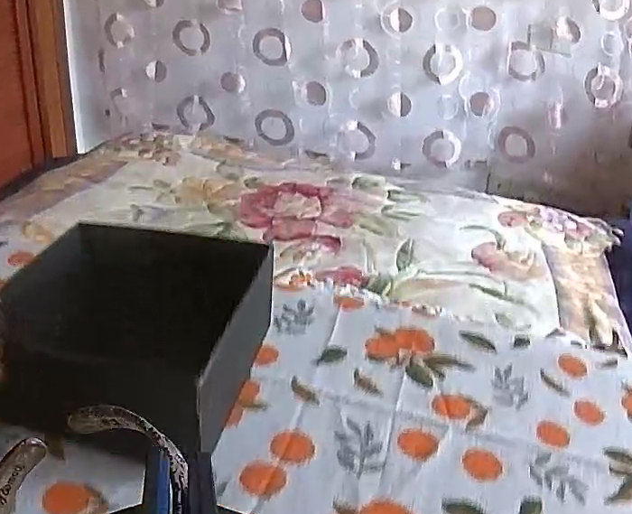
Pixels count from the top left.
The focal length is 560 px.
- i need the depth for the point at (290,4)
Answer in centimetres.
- 193.8 cm.
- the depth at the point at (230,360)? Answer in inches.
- 9.7 in.
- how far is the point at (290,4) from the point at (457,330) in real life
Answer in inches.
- 73.7 in.
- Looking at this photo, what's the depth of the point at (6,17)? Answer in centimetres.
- 110.7 cm.
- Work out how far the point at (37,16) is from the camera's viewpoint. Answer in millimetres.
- 1200 mm.
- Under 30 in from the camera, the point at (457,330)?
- Yes.
